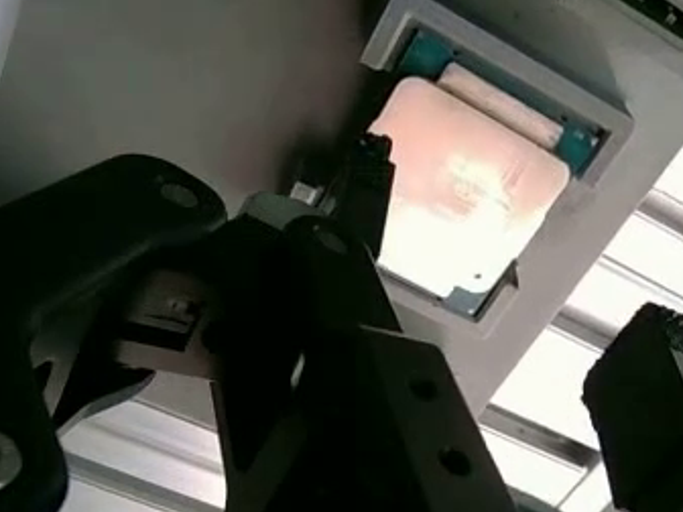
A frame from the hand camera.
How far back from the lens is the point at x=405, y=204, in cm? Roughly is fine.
Somewhere near 18 centimetres.
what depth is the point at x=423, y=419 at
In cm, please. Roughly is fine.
8 centimetres from the camera.
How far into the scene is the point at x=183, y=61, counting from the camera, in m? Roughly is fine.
That's 0.18 metres.
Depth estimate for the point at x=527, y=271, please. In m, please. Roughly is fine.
Close to 0.20 metres.
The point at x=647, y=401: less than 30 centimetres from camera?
yes
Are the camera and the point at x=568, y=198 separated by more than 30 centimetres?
no
